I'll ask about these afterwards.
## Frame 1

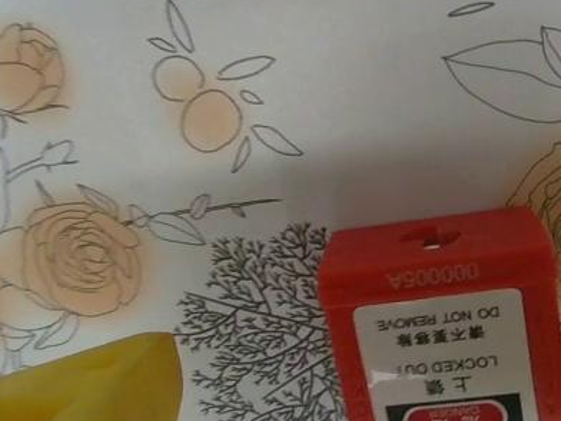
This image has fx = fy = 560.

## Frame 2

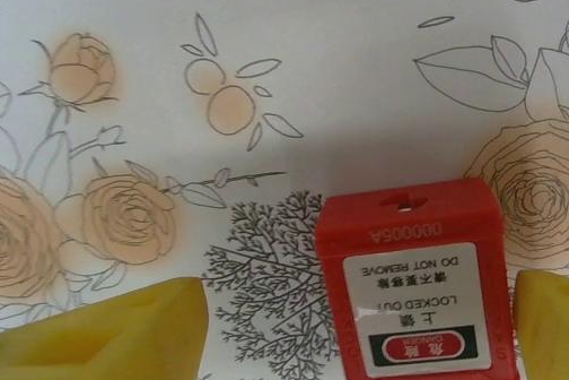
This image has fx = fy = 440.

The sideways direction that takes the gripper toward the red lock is right.
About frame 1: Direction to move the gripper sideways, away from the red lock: left.
